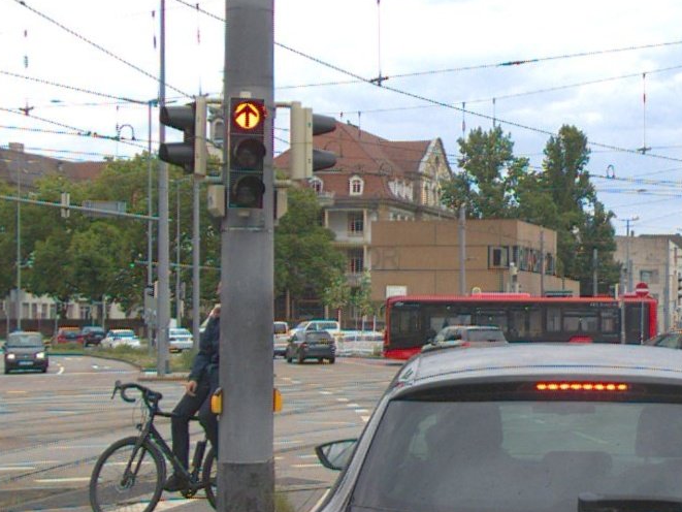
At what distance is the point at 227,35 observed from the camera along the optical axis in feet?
43.3

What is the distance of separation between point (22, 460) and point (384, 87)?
383 inches

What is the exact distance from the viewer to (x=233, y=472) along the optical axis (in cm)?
1301

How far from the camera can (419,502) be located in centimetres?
439

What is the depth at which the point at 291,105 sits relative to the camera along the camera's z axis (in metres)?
13.3

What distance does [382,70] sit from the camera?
93.1 ft

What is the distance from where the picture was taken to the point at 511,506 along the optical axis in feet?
14.1

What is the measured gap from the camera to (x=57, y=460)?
70.8 ft

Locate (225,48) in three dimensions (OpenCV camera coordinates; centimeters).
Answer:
(-88, -154, 1329)

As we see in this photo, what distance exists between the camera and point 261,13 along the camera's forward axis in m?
13.2

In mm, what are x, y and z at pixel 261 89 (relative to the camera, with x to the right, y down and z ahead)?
(-596, -1221, 13154)

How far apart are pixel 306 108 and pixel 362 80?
47.7 feet

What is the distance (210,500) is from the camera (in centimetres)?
1376

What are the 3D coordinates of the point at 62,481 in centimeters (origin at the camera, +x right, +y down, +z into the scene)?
(-295, 231, 1841)
